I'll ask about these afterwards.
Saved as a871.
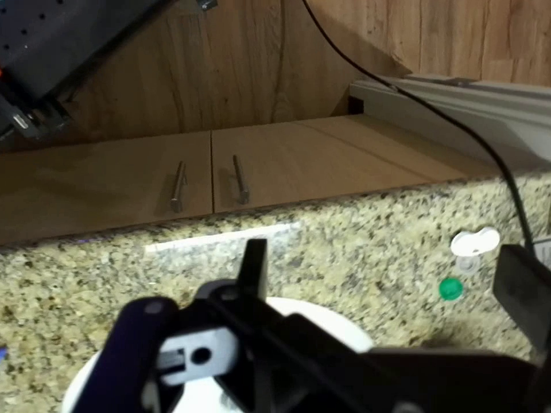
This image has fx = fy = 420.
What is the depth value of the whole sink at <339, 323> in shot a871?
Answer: 54.2 cm
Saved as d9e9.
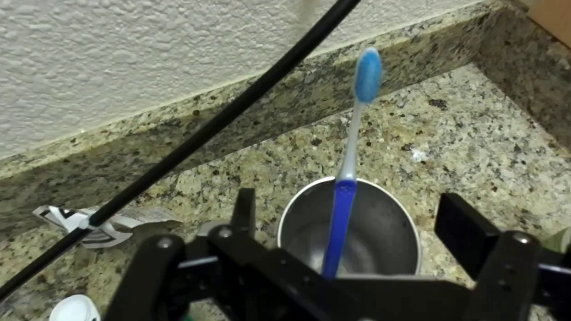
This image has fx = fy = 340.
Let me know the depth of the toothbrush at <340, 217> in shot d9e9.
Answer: 20.3 cm
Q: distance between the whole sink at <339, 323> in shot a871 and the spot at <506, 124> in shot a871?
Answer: 37.4 cm
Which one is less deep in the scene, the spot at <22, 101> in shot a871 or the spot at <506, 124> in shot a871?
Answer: the spot at <22, 101> in shot a871
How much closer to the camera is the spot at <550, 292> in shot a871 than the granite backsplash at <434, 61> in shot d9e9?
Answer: 25.1 cm
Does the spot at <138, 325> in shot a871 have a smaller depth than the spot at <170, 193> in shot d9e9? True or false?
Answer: true
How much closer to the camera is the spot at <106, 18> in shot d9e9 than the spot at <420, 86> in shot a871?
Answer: 74.1 cm
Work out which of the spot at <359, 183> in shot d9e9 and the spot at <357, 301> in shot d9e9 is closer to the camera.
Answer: the spot at <357, 301> in shot d9e9
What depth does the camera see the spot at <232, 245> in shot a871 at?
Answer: 48.0 cm
